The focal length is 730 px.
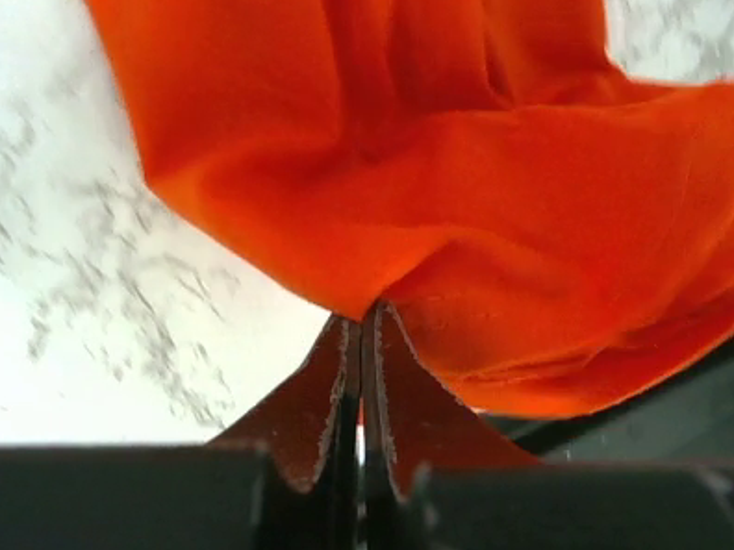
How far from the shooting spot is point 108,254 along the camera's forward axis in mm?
230

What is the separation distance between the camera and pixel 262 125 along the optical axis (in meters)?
0.207

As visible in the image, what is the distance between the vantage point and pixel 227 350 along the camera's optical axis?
259 millimetres

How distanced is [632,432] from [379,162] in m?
0.224

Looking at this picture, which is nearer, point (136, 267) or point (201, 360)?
point (136, 267)

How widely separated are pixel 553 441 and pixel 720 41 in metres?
0.190

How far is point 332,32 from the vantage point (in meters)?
0.212

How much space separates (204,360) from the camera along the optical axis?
257 millimetres

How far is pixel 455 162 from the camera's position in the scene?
204 millimetres

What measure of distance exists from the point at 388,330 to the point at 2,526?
0.098 m

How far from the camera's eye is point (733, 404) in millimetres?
381

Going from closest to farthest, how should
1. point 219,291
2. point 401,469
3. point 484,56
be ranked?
1. point 401,469
2. point 484,56
3. point 219,291

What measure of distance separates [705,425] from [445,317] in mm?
273

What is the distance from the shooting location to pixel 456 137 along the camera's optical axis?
207 mm

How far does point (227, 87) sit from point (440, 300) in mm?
92

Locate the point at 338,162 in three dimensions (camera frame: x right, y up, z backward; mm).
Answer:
(-8, 33, -209)

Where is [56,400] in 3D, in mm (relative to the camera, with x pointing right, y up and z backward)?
(-102, -41, -241)

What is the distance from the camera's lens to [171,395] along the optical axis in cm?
25.6

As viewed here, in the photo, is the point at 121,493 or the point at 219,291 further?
the point at 219,291

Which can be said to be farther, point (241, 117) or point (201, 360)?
point (201, 360)

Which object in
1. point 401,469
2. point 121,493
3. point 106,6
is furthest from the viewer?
point 106,6

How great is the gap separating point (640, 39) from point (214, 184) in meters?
0.183

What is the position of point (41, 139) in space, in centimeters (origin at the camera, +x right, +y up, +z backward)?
(-9.5, 4.0, -21.0)
